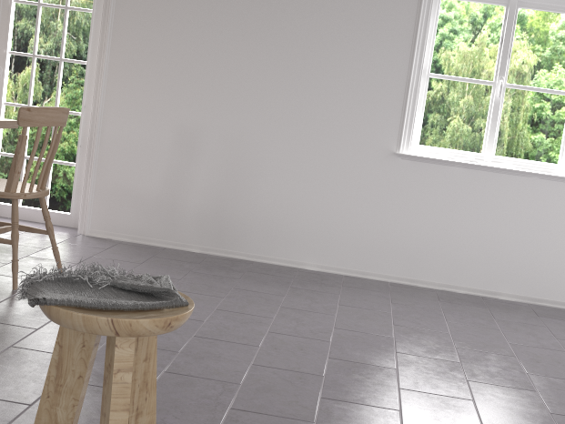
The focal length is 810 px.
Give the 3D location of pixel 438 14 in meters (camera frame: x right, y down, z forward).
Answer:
(1.04, -1.32, 5.32)

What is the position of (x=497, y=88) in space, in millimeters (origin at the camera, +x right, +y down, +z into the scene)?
(1430, -821, 5316)

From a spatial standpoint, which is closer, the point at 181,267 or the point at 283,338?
the point at 283,338

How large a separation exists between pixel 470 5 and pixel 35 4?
2988 mm

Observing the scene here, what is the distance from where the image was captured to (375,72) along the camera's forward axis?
522 cm

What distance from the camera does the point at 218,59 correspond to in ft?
17.5

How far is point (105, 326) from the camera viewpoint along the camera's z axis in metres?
2.07

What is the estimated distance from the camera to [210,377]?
10.3 ft

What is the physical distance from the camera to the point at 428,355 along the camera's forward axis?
3.80 meters

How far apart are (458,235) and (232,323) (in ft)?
6.58

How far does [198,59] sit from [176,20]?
0.97 feet

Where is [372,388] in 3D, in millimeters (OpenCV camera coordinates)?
(360, 706, 3232)

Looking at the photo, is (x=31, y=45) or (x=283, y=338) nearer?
(x=283, y=338)

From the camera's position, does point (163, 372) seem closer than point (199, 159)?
Yes

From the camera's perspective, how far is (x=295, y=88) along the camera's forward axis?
5.29 meters

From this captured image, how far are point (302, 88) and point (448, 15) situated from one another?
1103 mm

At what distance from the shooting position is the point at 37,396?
273 centimetres

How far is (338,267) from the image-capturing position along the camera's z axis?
5.40 m

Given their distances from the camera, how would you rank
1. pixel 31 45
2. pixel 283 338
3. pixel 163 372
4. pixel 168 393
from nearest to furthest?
pixel 168 393 → pixel 163 372 → pixel 283 338 → pixel 31 45

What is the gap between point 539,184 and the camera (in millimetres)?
5186

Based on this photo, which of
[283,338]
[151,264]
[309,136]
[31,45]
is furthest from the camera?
[31,45]

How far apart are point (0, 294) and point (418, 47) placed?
9.70 feet

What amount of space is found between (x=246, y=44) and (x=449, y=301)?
2.12 m
